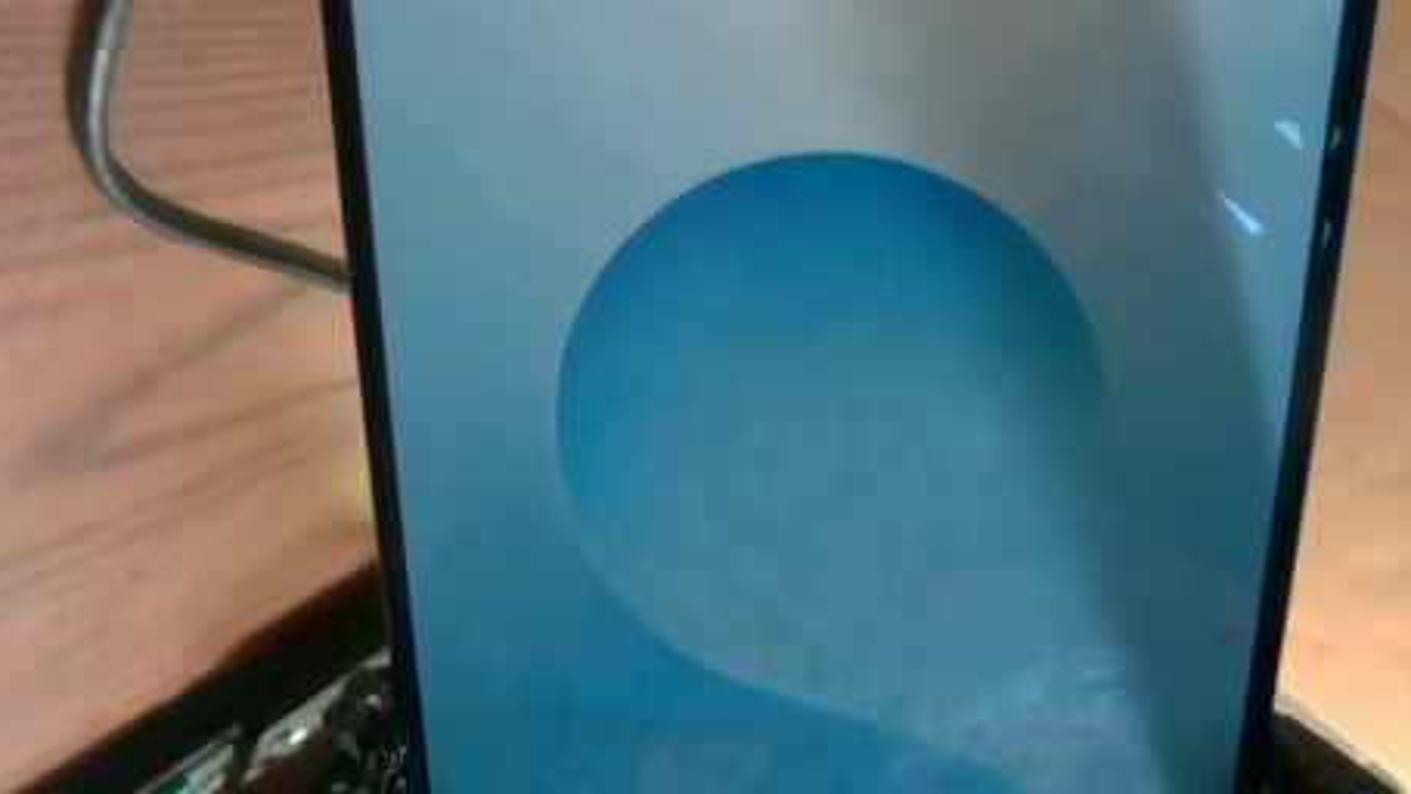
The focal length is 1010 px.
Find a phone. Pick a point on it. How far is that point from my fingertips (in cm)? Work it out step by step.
Where the fingertips would meet: pixel (825, 767), depth ≈ 9.5 cm
Phone: pixel (845, 134), depth ≈ 7.5 cm
Forward = object depth − fingertip depth = 7.5 − 9.5 = -2.0 cm
Right of the fingertips ≈ 0.2 cm
Down from the fingertips ≈ -5.4 cm
Distance = √(forward² + right² + down²) = √((-2.0)² + 0.2² + (-5.4)²) = 5.8 cm
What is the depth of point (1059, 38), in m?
0.073
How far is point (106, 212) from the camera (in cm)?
19.4
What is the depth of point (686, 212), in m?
0.077
